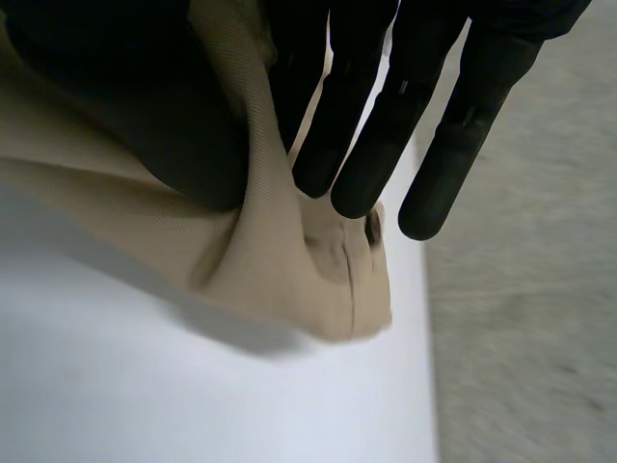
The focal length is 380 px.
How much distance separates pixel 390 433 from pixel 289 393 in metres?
0.17

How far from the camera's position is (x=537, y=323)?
1.484 ft

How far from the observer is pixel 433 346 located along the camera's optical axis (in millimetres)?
504

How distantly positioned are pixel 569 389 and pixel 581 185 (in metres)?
0.26

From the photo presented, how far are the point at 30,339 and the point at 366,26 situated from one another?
0.14 meters

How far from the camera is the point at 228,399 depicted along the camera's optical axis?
6.72 inches

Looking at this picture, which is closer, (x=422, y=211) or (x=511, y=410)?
(x=422, y=211)

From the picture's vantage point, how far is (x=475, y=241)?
533 mm

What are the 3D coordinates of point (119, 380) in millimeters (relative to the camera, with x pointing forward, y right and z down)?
(130, -64, 52)

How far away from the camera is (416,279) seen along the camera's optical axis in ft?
1.67

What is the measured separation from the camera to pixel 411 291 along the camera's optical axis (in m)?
0.47

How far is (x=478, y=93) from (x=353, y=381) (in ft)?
0.75

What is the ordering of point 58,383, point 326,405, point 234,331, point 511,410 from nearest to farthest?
point 58,383 < point 234,331 < point 326,405 < point 511,410

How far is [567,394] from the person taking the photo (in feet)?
1.35

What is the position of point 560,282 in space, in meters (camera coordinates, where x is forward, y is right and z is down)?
(0.457, 0.310, 0.065)

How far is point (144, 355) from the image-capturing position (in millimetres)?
139

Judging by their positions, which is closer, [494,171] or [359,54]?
[359,54]

